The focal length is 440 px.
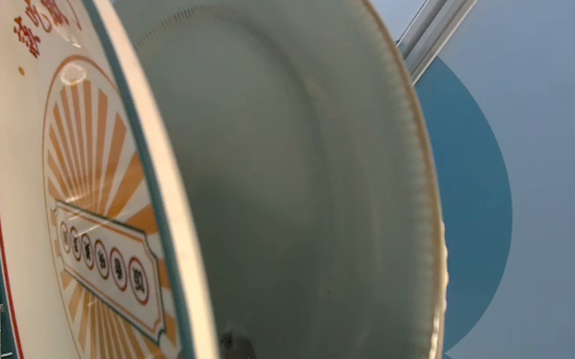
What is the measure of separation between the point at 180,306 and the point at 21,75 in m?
0.14

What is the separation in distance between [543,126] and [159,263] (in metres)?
0.50

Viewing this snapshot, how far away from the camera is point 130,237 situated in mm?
136

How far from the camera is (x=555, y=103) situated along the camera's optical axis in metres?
0.51

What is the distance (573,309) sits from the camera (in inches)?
20.45

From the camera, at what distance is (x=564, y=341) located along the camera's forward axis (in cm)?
52.8

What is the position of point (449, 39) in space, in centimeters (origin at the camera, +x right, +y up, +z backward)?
(19.2, 16.5, -57.2)

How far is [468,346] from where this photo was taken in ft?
1.99

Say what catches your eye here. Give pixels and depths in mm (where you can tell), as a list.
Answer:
- grey-green plate (300, 200)
- sunburst plate (84, 234): 163 mm

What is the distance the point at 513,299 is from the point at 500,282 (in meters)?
0.02

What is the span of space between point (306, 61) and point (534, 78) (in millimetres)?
475

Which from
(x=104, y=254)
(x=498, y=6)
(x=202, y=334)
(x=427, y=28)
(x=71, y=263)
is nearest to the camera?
(x=202, y=334)

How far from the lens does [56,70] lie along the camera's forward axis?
0.14m

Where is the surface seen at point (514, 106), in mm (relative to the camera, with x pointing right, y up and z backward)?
(239, 80, -533)

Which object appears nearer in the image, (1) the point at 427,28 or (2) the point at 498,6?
(2) the point at 498,6

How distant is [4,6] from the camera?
138mm

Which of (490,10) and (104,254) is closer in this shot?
(104,254)

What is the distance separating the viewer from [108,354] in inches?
6.48
